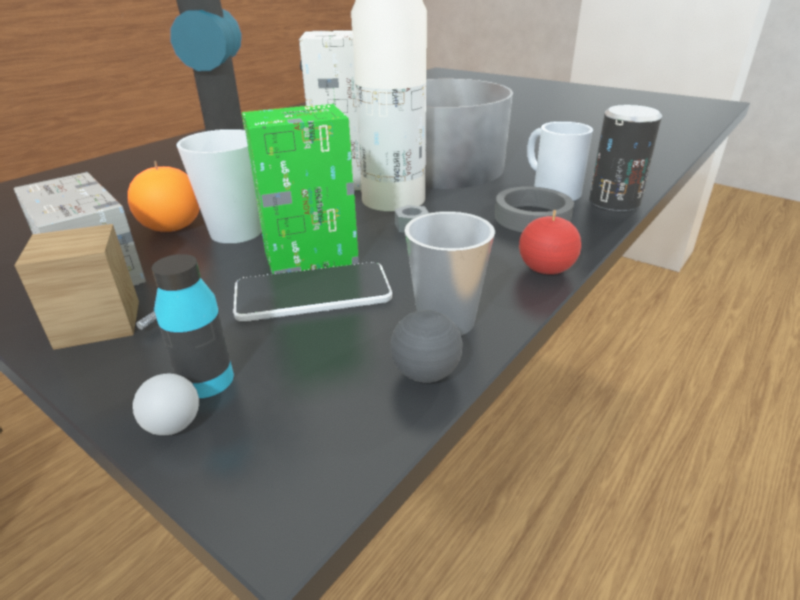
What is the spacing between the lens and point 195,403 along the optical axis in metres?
0.381

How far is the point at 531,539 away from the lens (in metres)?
1.243

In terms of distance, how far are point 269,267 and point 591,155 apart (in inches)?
23.38

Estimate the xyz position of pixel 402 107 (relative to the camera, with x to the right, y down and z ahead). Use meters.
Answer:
(0.003, -0.232, 0.648)

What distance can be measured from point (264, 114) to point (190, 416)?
0.301 m

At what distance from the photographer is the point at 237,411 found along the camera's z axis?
1.331 feet

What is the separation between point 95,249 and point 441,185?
0.474m

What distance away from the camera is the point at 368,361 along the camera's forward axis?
0.453 meters

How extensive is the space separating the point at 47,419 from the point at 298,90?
2.757 metres

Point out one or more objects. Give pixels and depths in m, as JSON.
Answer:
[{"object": "cup", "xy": [449, 269], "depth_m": 0.432}, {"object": "can", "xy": [624, 157], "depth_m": 0.661}]

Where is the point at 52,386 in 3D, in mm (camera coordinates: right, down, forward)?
(-280, 70, 433)

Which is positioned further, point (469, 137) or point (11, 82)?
point (11, 82)

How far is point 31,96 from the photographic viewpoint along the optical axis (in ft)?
8.504

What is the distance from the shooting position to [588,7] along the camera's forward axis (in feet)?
6.664

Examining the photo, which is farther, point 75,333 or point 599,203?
point 599,203

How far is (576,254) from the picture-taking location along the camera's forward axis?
54.6cm

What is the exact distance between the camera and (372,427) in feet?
1.279

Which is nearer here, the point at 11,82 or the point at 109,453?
the point at 109,453
